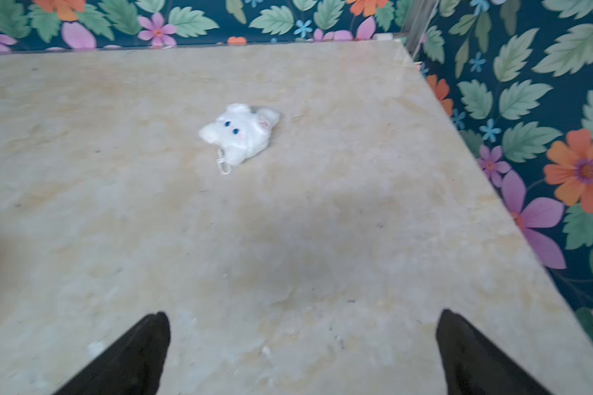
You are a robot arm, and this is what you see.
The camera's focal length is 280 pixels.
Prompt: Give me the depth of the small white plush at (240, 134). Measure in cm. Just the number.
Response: 33.6

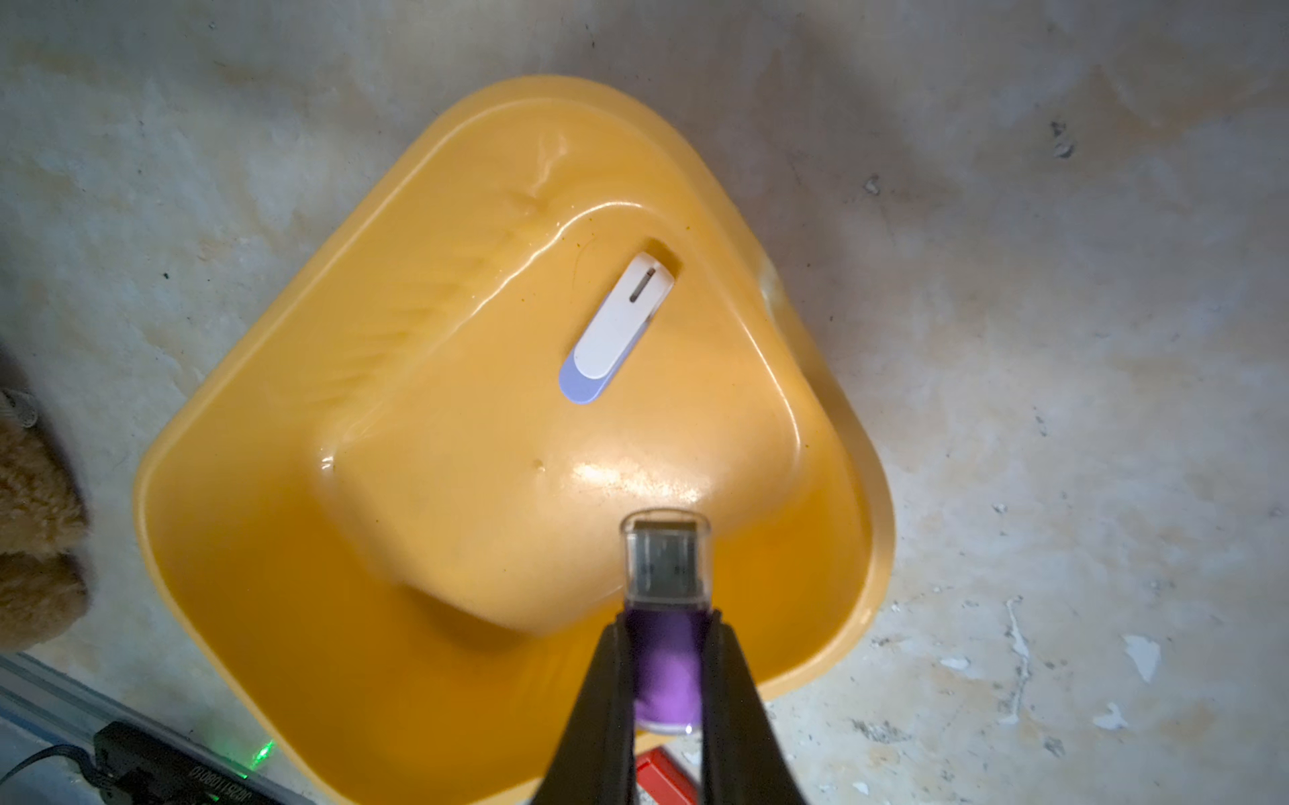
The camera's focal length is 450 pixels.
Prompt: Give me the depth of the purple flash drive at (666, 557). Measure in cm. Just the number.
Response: 7.9

